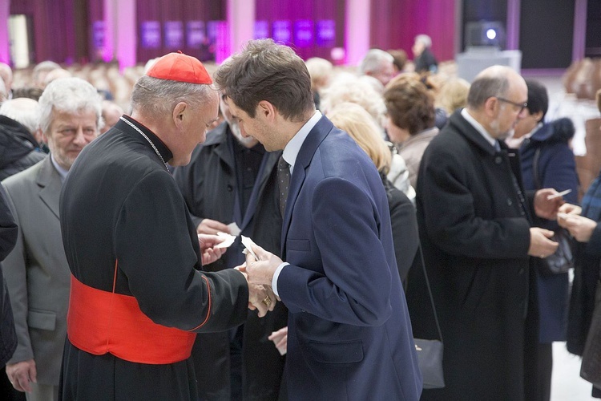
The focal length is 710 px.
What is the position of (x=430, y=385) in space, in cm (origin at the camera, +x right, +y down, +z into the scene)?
(47, 66, 256)

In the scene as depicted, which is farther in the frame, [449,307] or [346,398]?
[449,307]

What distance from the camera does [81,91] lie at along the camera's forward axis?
2.75m

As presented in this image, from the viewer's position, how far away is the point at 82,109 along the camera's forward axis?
273 centimetres

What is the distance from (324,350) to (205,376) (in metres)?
0.95

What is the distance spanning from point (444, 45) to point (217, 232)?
20632 millimetres

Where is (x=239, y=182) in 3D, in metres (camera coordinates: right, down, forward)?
(-0.25, -0.07, 2.88)

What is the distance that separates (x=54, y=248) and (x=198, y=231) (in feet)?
1.71

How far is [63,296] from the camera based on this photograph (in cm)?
247

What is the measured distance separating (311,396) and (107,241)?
0.66 metres

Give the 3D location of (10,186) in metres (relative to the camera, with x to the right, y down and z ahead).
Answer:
(-1.03, -0.05, 2.53)

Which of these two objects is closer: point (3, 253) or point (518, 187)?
point (3, 253)

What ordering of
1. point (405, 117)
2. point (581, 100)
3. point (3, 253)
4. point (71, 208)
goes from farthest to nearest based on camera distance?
point (581, 100) > point (405, 117) > point (3, 253) > point (71, 208)

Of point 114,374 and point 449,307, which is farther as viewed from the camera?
point 449,307

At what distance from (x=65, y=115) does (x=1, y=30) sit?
2117cm

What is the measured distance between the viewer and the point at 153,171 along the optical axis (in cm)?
171

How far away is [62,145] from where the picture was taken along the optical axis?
8.71ft

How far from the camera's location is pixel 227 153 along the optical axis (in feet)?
9.41

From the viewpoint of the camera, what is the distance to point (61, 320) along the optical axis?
2.49 metres

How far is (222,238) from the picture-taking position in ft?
7.42

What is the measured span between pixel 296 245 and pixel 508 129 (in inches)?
62.3

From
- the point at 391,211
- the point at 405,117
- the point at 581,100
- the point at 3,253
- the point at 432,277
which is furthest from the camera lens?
the point at 581,100

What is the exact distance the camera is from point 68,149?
2.65 m
